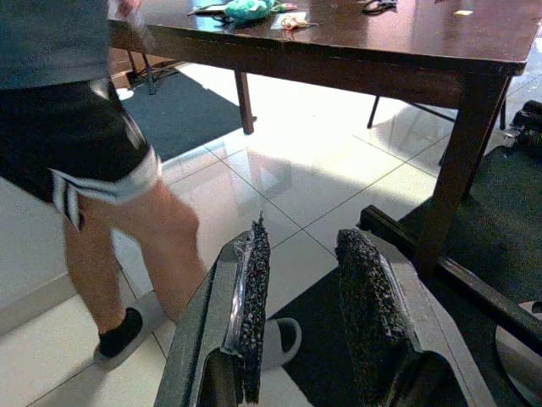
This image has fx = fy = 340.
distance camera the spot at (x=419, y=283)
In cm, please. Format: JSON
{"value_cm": 7.6}

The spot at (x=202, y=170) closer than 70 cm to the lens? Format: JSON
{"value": false}

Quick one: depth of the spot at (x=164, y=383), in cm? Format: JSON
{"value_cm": 6.5}

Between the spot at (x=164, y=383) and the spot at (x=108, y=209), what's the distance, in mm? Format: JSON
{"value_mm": 451}

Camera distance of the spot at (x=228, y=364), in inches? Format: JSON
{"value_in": 2.6}

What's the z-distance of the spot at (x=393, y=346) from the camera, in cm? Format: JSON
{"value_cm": 6.9}

